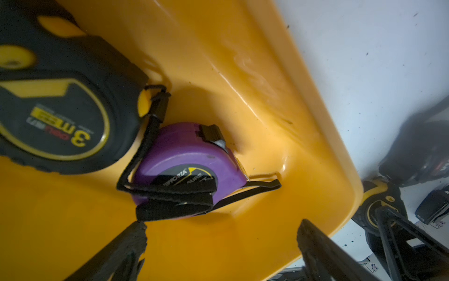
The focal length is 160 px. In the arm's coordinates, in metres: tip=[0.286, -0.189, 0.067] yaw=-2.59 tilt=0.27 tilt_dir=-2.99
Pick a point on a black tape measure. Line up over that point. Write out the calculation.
Black tape measure: at (72, 86)
Where the gripper would land: (214, 197)
Gap right in the image ≈ -0.053 m
Gap up in the image ≈ 0.077 m
Image right, in the arm's axes = (cos(yaw), sin(yaw)) = (cos(-2.59), sin(-2.59)) = (-0.852, -0.524)
Image up, in the arm's axes = (-sin(yaw), cos(yaw)) = (0.524, -0.852)
Move = gap right · image right + gap up · image up = -0.053 · (-0.852, -0.524) + 0.077 · (0.524, -0.852) = (0.086, -0.038) m
Goal = tip + move = (0.286, -0.189) + (0.086, -0.038) = (0.372, -0.227) m
Distance to move = √(0.086² + (-0.038)²) = 0.094 m
Already lined up (within 0.02 m)? 0.094 ≥ 0.02, so no
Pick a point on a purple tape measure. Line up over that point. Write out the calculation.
Purple tape measure: at (189, 172)
Where the gripper would land: (214, 197)
Gap right in the image ≈ -0.015 m
Gap up in the image ≈ 0.025 m
Image right, in the arm's axes = (cos(yaw), sin(yaw)) = (cos(-2.59), sin(-2.59)) = (-0.852, -0.524)
Image up, in the arm's axes = (-sin(yaw), cos(yaw)) = (0.524, -0.852)
Move = gap right · image right + gap up · image up = -0.015 · (-0.852, -0.524) + 0.025 · (0.524, -0.852) = (0.026, -0.013) m
Goal = tip + move = (0.286, -0.189) + (0.026, -0.013) = (0.312, -0.202) m
Distance to move = √(0.026² + (-0.013)²) = 0.029 m
Already lined up (within 0.02 m)? 0.029 ≥ 0.02, so no
